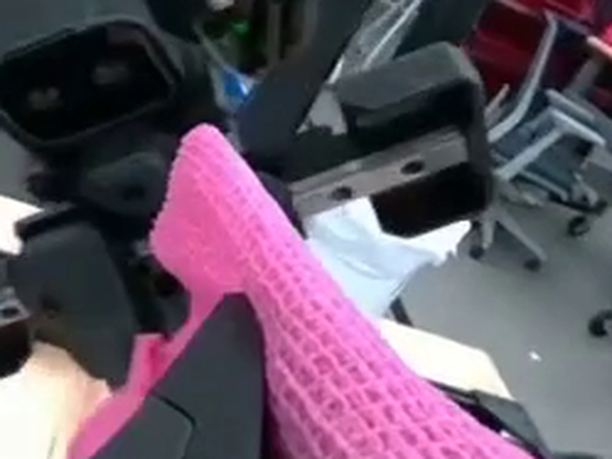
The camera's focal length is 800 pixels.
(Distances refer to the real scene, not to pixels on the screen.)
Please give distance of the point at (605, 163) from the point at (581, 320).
0.8 m

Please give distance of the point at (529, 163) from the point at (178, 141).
3.5 m

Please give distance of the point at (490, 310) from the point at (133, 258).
3.0 m

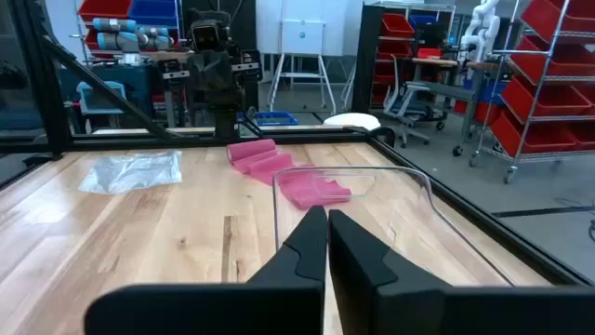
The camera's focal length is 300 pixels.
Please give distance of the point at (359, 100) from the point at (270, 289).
4.5 m

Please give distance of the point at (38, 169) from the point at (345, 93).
4.6 m

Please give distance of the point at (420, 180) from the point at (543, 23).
2.7 m

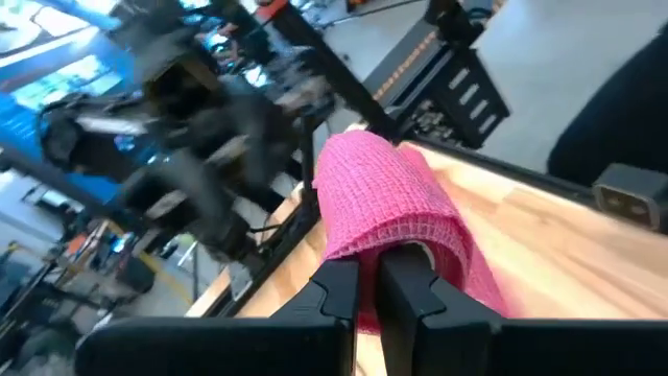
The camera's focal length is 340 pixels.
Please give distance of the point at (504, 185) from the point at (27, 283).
4.6 m

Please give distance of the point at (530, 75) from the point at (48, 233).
5.1 m

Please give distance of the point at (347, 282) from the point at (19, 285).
4.7 m

